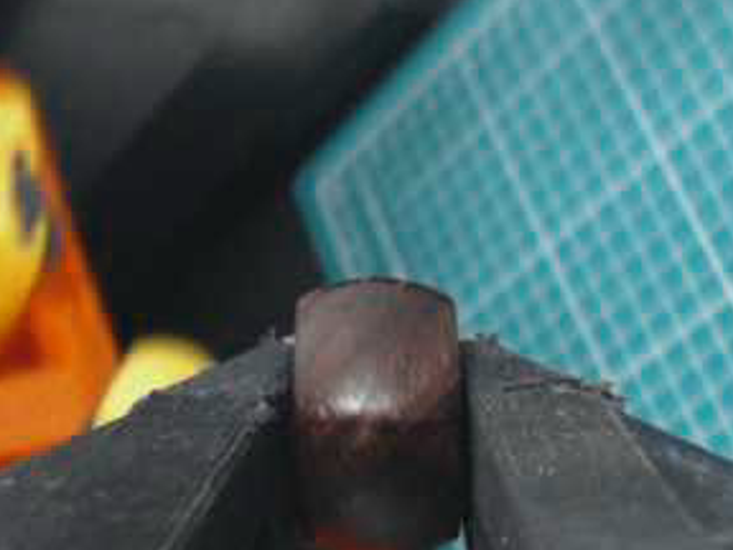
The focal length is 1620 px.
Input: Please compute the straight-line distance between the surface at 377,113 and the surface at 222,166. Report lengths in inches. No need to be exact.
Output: 3
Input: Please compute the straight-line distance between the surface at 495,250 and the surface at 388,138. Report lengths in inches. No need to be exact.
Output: 3
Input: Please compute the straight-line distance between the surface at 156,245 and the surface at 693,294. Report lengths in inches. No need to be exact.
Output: 10
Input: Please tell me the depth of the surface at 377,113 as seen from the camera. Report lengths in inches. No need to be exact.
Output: 23
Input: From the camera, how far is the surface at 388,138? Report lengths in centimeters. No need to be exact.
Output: 58
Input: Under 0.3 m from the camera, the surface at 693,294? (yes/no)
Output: No.
